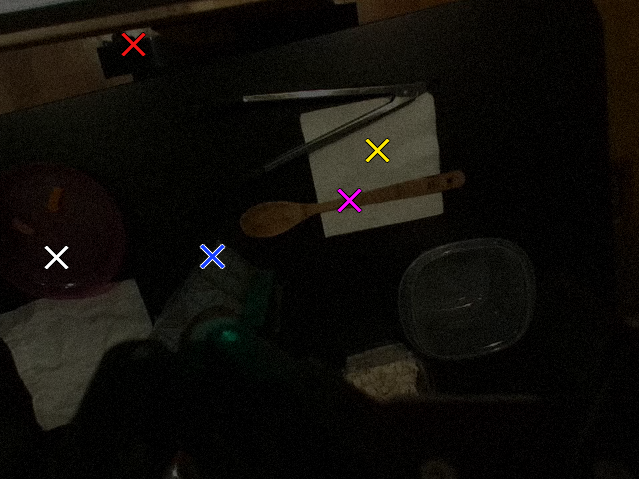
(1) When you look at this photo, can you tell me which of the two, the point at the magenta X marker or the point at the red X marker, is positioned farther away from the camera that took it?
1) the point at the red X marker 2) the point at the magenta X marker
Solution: 1
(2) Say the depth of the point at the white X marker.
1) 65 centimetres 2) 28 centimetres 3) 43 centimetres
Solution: 1
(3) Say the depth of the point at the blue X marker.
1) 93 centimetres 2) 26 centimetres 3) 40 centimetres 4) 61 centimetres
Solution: 4
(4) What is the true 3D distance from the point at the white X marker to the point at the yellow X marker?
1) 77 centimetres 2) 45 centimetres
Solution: 2
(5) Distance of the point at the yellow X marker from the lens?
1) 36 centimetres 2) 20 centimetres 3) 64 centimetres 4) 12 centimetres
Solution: 3
